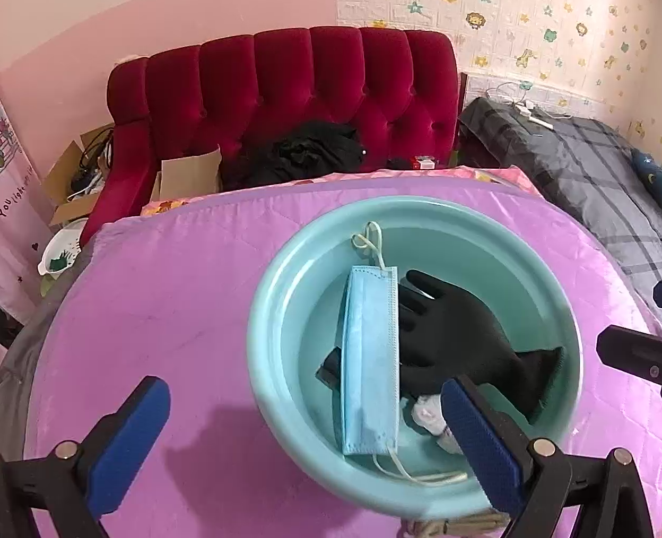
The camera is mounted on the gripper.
<question>For this photo, is point column 210, row 392 or point column 92, row 68 closer to the camera?</question>
<answer>Looks like point column 210, row 392.</answer>
<question>For this photo, is point column 398, row 361 or point column 112, row 105 closer to the camera?</question>
<answer>Looks like point column 398, row 361.</answer>
<question>For this photo, is point column 494, row 200 or point column 166, row 523 closer to the camera?</question>
<answer>Looks like point column 166, row 523.</answer>
<question>Estimate the camera's range to point column 311, row 296.</question>
<answer>Point column 311, row 296 sits about 29.0 cm away.</answer>
<question>I want to know how far point column 112, row 105 is from point column 92, row 68.</question>
<answer>I'd say 25.4 cm.</answer>
